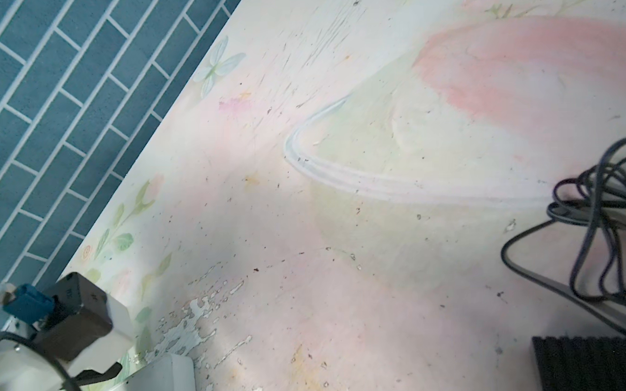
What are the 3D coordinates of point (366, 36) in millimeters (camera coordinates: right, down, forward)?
(48, -140, 336)

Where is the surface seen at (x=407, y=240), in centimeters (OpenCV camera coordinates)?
(5.9, 2.9, 21.2)

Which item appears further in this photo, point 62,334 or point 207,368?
point 207,368

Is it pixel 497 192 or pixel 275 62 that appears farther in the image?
pixel 275 62

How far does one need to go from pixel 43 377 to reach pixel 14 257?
488 millimetres

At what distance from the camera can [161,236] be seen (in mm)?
357

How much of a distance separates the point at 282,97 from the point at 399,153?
165 millimetres

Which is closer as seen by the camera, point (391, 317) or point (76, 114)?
point (391, 317)

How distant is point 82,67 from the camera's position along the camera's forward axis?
1.538ft

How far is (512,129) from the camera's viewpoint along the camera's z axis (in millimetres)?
218

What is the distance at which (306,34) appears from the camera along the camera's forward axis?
39.6 cm

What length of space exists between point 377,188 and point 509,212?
7.9 centimetres

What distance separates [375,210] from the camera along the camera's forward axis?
0.234 m

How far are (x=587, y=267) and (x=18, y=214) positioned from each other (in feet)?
2.204

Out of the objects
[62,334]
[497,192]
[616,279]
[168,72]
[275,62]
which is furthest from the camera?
[168,72]

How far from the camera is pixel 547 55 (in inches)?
9.15

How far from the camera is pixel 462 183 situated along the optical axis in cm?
21.4

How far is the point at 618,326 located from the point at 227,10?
658mm

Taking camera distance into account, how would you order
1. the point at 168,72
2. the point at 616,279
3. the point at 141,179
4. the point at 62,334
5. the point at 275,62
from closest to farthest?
the point at 62,334 < the point at 616,279 < the point at 275,62 < the point at 141,179 < the point at 168,72

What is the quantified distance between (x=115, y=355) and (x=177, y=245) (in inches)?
7.21

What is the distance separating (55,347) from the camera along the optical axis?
0.135 metres

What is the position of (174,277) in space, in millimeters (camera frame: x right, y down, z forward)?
(-148, 83, 309)

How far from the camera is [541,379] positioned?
0.422 ft
